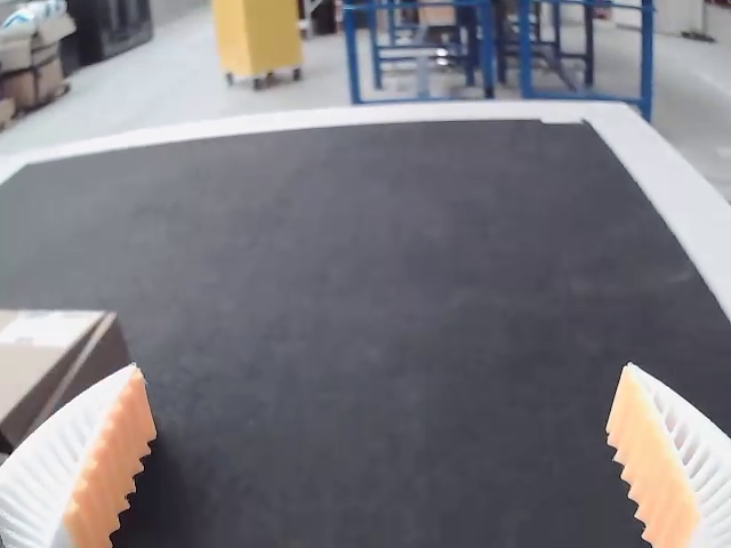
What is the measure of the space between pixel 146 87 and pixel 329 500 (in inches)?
219.92

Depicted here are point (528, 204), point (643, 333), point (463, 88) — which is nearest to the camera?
point (643, 333)

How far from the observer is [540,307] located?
0.475m

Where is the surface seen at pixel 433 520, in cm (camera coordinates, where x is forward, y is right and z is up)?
(31.0, 3.1, -12.2)

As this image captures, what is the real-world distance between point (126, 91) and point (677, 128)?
4.629 m

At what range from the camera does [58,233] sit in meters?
0.704

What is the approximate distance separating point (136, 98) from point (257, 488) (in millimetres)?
5139

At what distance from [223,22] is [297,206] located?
428.1 cm

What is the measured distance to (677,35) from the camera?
6.455m

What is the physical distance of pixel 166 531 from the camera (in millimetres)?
309

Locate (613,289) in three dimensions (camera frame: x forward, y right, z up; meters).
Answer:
(0.487, 0.197, -0.001)

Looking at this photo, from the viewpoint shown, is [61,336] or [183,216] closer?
[61,336]

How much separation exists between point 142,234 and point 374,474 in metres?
0.447

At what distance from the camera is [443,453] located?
0.352 m

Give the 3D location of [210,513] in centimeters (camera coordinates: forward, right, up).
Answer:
(32.1, -9.1, -12.6)

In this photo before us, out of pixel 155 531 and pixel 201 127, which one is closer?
pixel 155 531

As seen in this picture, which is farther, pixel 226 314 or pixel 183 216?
pixel 183 216

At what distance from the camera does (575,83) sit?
143.96 inches

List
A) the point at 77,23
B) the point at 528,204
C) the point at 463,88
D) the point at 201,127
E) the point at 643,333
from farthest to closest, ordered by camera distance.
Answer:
the point at 77,23 > the point at 463,88 > the point at 201,127 > the point at 528,204 > the point at 643,333

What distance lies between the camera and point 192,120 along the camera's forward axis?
12.699 feet

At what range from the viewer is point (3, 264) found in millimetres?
644

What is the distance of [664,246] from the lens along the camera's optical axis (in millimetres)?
545

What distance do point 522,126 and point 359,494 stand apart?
70.7 centimetres
